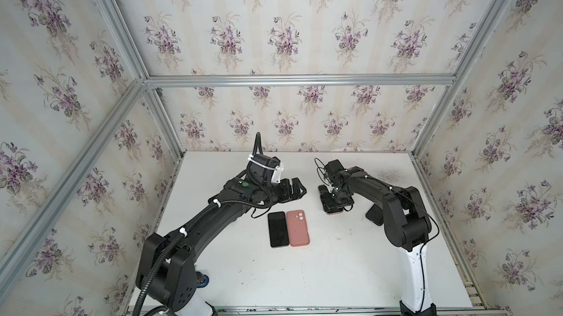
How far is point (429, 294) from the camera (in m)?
0.646
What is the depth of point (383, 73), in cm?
101.1
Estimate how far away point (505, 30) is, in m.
0.795
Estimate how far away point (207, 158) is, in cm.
124.7
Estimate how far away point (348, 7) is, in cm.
84.7
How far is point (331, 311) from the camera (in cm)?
80.8
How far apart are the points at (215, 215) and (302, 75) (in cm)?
73.7
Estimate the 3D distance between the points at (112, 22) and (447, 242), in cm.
138.6
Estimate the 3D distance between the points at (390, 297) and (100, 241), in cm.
91.9
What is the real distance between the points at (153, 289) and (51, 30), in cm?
67.3
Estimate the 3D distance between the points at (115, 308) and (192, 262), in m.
0.603
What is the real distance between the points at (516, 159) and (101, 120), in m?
1.278
